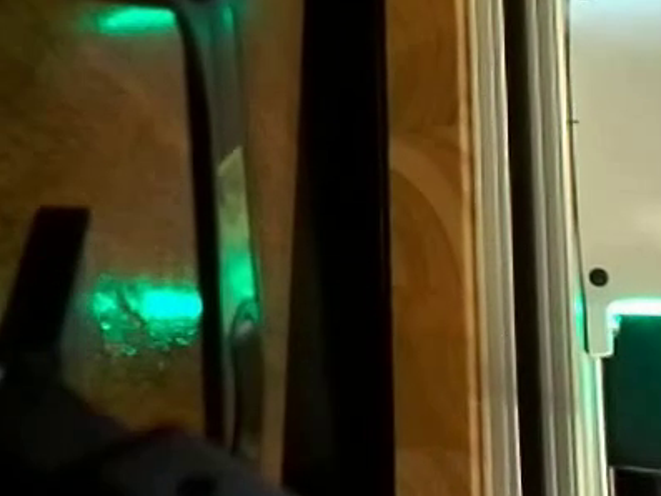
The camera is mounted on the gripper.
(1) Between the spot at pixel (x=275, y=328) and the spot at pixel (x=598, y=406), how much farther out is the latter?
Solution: approximately 20.4 cm
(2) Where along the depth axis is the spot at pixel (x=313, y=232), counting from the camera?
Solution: approximately 44.5 cm
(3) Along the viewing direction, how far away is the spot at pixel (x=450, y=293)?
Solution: approximately 47.4 cm
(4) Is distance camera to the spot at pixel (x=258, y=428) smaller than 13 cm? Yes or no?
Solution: no
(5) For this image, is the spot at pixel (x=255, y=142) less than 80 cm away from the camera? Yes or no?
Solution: yes
